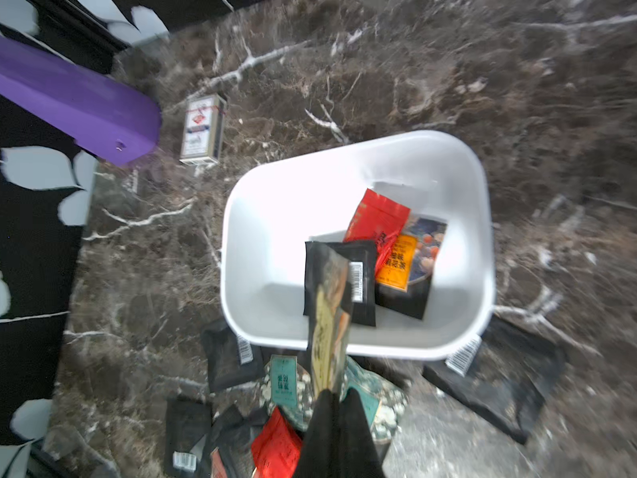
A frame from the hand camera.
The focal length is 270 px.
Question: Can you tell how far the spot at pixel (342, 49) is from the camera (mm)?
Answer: 332 mm

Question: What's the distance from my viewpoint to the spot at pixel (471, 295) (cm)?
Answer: 21.0 cm

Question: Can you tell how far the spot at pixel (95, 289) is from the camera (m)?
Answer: 0.484 m

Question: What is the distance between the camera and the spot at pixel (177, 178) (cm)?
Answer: 43.1 cm

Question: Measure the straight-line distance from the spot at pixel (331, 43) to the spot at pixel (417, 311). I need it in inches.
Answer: 12.4 in

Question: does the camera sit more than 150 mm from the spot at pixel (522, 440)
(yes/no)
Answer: Yes

